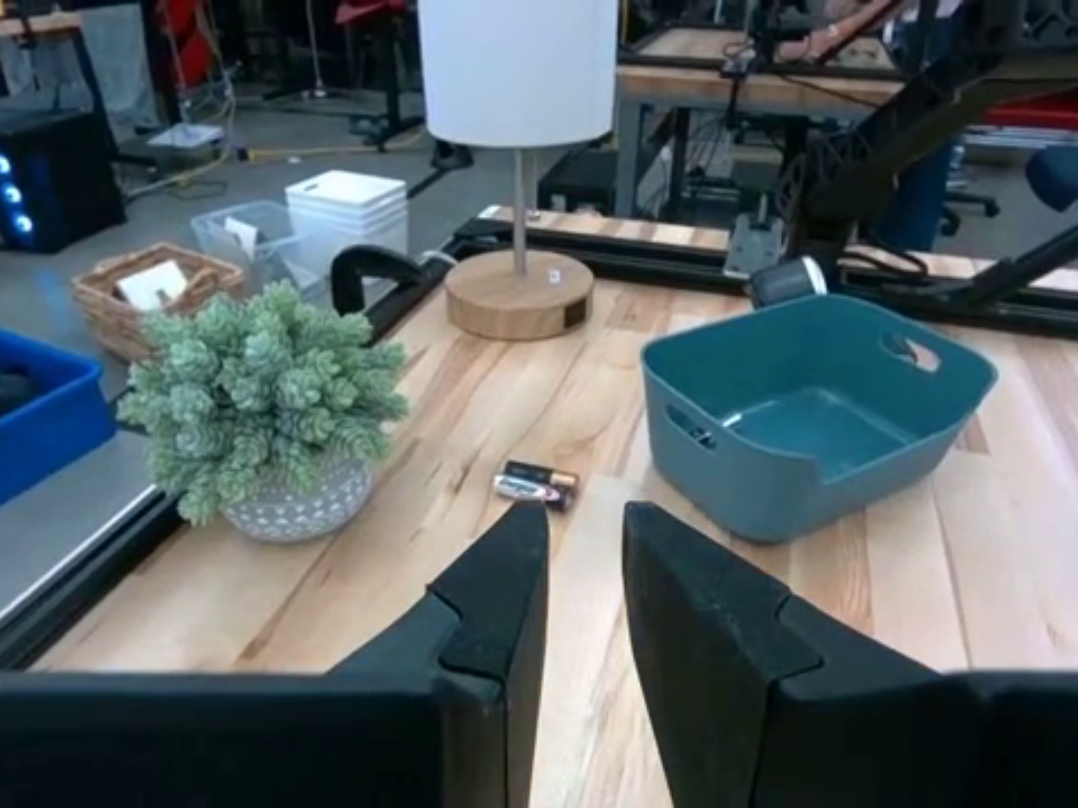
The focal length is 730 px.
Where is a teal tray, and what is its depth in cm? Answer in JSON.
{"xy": [816, 396], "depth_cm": 55.6}
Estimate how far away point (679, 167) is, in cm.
295.7
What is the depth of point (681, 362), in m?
0.495
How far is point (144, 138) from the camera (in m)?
3.971
